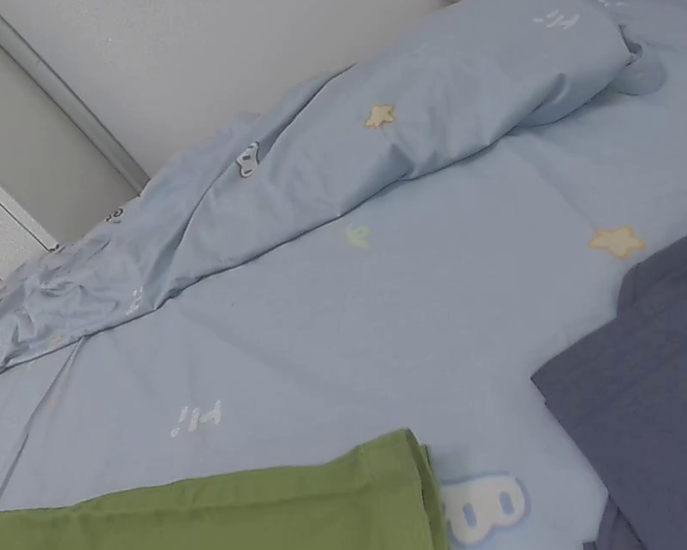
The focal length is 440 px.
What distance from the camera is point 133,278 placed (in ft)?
1.86

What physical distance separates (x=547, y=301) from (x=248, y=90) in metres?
1.37

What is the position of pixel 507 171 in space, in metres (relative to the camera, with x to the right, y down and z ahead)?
(0.148, -0.095, 0.425)

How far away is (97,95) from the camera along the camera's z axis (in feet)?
4.61

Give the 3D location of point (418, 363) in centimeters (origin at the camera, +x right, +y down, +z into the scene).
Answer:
(5.0, 5.4, 29.5)

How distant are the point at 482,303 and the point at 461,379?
63 millimetres

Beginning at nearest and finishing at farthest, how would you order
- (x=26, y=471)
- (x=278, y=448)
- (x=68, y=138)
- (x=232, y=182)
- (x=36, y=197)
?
(x=278, y=448) < (x=26, y=471) < (x=232, y=182) < (x=36, y=197) < (x=68, y=138)

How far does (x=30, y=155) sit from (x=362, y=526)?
147.1cm

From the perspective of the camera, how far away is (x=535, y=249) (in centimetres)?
33.2

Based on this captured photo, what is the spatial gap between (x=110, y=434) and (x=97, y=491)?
69 millimetres

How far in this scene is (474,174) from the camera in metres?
0.45

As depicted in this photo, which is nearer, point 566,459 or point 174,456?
point 566,459

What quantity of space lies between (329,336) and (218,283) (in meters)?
0.21

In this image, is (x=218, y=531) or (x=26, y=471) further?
(x=26, y=471)

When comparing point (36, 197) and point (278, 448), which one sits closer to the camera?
point (278, 448)

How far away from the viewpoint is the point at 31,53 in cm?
127.5

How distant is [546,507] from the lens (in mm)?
194

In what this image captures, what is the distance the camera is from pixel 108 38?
1300mm

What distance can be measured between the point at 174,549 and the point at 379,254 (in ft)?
0.96

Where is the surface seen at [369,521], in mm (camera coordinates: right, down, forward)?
(19, 119, 205)

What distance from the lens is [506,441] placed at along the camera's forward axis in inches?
9.01

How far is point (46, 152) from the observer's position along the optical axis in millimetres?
1259

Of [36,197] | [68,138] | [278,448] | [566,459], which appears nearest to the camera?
[566,459]
